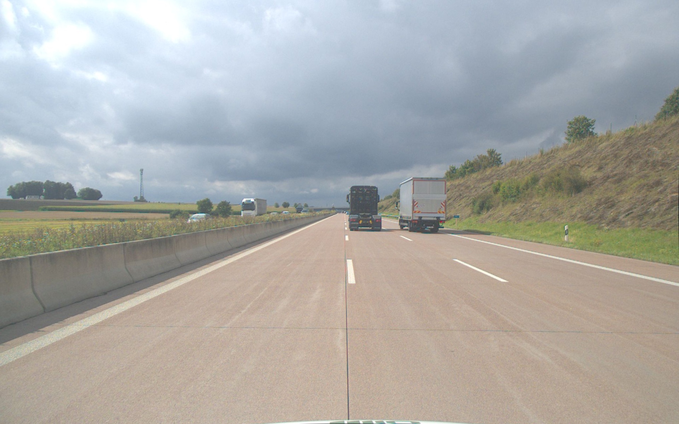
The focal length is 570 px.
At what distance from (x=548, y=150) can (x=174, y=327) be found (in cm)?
7461

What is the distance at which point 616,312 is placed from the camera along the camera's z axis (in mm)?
8963

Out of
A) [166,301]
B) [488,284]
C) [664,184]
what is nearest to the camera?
[166,301]

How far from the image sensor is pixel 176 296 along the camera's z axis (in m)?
10.1

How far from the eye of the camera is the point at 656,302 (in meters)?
9.90

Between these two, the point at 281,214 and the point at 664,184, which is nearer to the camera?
the point at 664,184

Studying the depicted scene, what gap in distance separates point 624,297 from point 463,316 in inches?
150

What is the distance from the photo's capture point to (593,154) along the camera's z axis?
182 ft

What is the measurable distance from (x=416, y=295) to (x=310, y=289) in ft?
6.94

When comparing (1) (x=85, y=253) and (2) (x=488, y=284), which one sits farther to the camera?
(2) (x=488, y=284)

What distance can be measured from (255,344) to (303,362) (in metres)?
0.94

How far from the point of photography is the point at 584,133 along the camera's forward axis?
77.9 meters

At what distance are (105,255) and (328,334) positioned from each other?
5.81m

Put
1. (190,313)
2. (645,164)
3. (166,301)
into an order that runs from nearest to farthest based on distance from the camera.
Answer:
(190,313) → (166,301) → (645,164)

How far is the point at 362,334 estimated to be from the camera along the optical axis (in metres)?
7.19

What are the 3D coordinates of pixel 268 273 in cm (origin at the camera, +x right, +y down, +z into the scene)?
(-187, 151, 1394)

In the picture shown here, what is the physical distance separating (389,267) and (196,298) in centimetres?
683

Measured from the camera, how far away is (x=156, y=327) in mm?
7408

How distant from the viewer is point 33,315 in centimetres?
799

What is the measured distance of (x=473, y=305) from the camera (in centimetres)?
936

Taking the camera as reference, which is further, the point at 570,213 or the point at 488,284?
the point at 570,213

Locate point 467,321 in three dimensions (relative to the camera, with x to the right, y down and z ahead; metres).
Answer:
(1.71, 1.51, 7.97)

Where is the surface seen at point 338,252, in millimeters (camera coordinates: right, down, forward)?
(-242, 1538, 20770)
